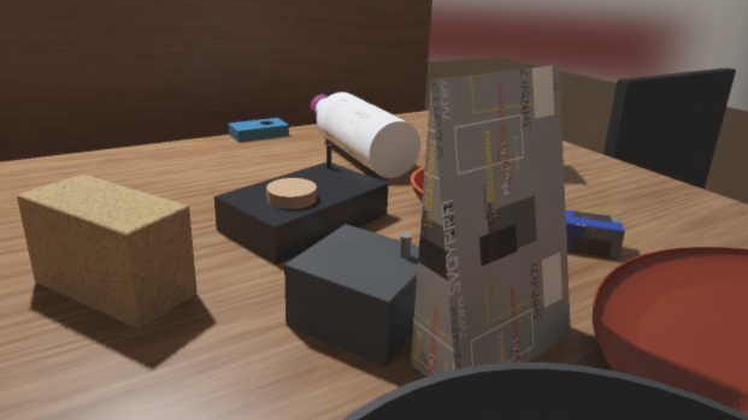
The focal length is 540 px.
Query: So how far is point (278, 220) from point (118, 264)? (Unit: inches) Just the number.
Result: 4.3
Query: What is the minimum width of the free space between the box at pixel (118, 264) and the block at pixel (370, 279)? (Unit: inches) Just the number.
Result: 2.6
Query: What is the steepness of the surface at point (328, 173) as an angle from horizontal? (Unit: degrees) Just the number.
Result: 0
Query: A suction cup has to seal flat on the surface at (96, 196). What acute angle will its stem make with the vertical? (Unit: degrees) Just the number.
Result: 0
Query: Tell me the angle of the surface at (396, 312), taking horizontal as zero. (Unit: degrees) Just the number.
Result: 90
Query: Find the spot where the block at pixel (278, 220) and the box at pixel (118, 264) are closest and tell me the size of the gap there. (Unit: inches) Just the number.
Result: 2.2
